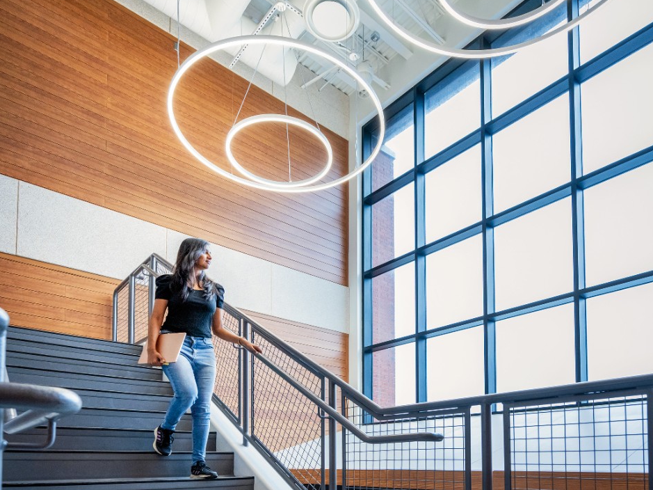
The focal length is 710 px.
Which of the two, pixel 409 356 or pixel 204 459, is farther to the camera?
pixel 409 356

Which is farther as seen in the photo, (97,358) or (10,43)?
(10,43)

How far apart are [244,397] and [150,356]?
3.07 ft

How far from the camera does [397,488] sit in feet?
12.0

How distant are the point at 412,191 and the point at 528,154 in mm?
2315

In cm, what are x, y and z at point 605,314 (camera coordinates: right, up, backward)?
(301, -75, -763)

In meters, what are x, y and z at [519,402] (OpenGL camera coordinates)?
(0.85, -0.69, -3.10)

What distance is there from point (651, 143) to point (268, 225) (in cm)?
515

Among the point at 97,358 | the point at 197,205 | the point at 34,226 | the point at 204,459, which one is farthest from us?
the point at 197,205

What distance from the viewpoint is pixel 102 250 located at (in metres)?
8.25

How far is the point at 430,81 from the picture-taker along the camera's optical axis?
34.4 ft

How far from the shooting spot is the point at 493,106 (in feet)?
30.9

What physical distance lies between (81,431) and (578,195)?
596cm

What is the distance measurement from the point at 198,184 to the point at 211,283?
503cm

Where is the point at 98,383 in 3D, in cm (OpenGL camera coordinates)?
(-159, -96, -501)

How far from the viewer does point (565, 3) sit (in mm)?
8545

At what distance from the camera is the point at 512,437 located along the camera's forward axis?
3.20 m

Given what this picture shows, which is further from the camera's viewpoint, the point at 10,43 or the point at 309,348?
the point at 309,348

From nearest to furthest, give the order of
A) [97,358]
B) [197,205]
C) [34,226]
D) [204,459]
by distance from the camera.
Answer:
1. [204,459]
2. [97,358]
3. [34,226]
4. [197,205]

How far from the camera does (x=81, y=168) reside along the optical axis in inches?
323

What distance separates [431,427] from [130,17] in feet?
23.4

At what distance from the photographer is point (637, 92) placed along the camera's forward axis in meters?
7.64

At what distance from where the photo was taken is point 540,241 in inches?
333
